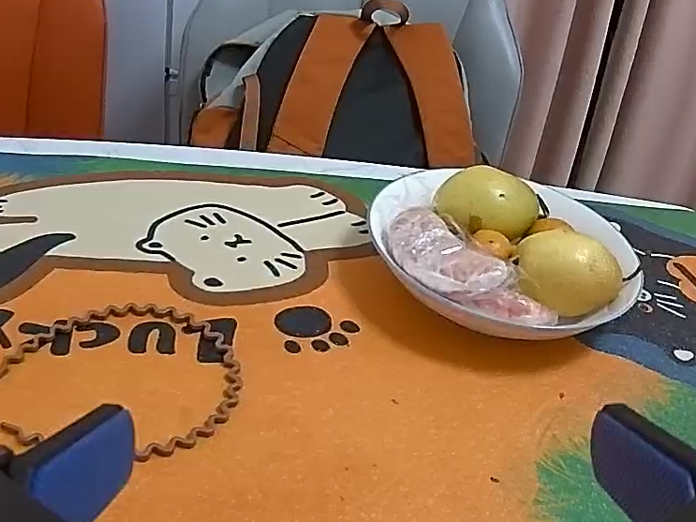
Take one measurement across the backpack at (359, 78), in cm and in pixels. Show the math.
Physical span ≈ 34.6 cm
Endpoints: (205, 63), (464, 89)
Apparent span = √((464 − 205)² + (89 − 63)²) = 260 px
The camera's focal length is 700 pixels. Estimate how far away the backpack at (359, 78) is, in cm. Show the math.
Distance from the camera = focal length × physical span / apparent span = 700 × 34.6 / 260 = 93.2 cm
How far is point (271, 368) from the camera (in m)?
0.412
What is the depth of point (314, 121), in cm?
84.0
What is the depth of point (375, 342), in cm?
44.6
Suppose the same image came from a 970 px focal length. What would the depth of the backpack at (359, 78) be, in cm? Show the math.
Distance from the camera = focal length × physical span / apparent span = 970 × 34.6 / 260 = 129.1 cm
